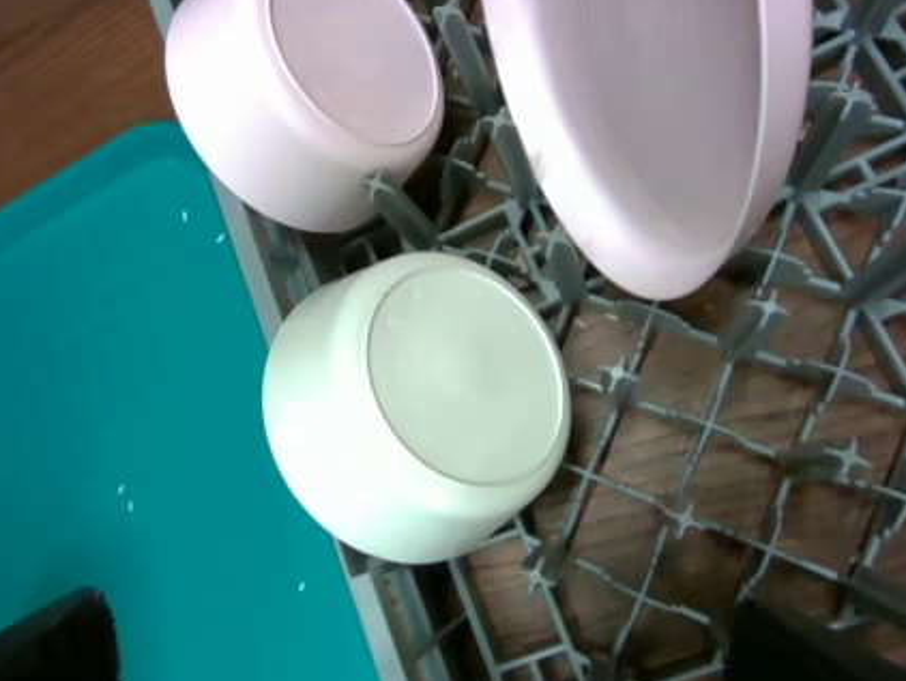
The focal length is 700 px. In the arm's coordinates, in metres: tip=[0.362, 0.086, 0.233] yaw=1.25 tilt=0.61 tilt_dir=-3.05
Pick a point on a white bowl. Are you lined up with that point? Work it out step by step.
White bowl: pixel (415, 409)
Where the gripper would land if lowered straight down: (560, 512)
Gap right in the picture ≈ -0.036 m
Gap up in the picture ≈ 0.040 m
Picture right, in the arm's axes = (cos(yaw), sin(yaw)) = (cos(1.25), sin(1.25)) = (0.315, 0.949)
Picture up, in the arm's axes = (-sin(yaw), cos(yaw)) = (-0.949, 0.315)
Move = gap right × picture right + gap up × picture up = -0.036 × (0.315, 0.949) + 0.040 × (-0.949, 0.315) = (-0.049, -0.022) m
New position = tip + move = (0.362, 0.086) + (-0.049, -0.022) = (0.313, 0.064) m
Distance to move = √((-0.049)² + (-0.022)²) = 0.054 m
Lined up (within 0.02 m)? 0.054 ≥ 0.02, so no
